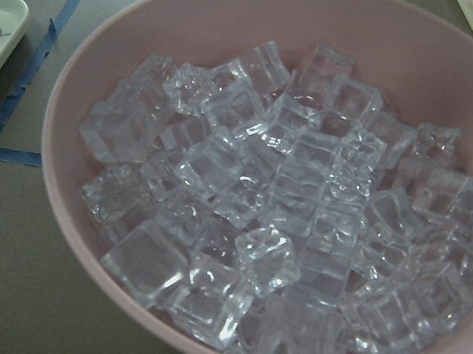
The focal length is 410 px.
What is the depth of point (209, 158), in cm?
18.6
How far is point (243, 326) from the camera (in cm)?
14.8
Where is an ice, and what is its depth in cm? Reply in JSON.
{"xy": [148, 265], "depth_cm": 14.9}
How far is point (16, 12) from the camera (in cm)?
32.9
